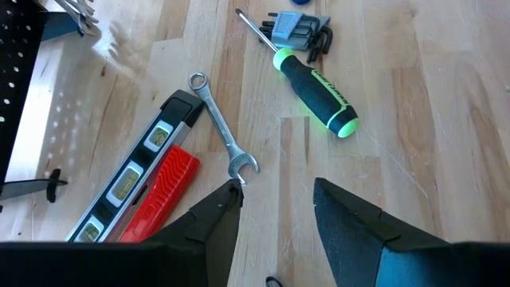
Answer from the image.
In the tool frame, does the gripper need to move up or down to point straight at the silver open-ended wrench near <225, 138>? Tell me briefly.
Shift down.

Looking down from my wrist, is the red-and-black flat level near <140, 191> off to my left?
yes

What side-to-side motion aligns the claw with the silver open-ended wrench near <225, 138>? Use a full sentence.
With respect to the gripper tips, the lateral displacement of the silver open-ended wrench near <225, 138> is 4.2 cm to the left.

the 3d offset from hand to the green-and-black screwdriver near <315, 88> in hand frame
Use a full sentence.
Relative to the jaws and in their own frame, the green-and-black screwdriver near <315, 88> is 4.1 cm to the right, 2.5 cm up and 13.4 cm forward.

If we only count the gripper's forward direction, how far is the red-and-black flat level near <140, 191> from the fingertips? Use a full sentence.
Measured along the approach axis, the fingertips are short of the red-and-black flat level near <140, 191> by 12.2 cm.

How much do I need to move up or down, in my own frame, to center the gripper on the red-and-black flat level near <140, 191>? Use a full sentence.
The up/down move of the end effector in its own frame that lines it up with the red-and-black flat level near <140, 191> is 7.2 cm down.

